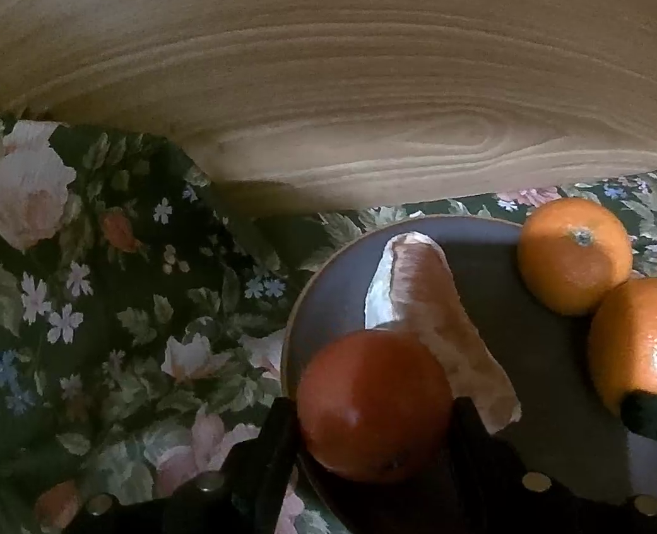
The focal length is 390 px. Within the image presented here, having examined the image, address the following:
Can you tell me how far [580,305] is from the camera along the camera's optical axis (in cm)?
15.6

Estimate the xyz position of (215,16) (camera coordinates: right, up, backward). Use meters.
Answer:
(-0.056, 0.117, -0.149)

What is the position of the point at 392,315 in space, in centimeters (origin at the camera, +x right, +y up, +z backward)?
(2.5, -1.9, -14.9)

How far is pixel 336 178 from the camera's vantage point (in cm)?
23.1

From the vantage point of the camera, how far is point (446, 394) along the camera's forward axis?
0.330 ft

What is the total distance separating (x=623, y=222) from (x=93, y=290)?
344 mm

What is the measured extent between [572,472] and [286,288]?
0.556 ft

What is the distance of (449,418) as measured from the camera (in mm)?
100

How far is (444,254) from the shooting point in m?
0.199

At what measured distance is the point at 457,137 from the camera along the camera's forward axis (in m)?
0.232

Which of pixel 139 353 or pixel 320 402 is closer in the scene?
pixel 320 402

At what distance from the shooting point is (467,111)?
220 mm

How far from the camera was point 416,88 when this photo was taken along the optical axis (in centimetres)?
20.2

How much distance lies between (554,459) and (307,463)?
0.331 feet

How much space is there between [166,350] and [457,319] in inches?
5.20

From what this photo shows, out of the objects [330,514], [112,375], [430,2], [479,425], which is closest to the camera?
[479,425]

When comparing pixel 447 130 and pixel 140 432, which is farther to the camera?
pixel 447 130

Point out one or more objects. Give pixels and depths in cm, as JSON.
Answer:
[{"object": "dark round plate", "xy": [551, 394], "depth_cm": 14.6}, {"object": "wooden wall", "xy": [375, 91], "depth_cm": 19.9}, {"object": "floral cloth", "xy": [59, 312], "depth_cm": 11.3}, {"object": "red round fruit", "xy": [375, 404], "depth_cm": 9.0}, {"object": "pale peeled citrus segment", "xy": [438, 319], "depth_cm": 15.0}]
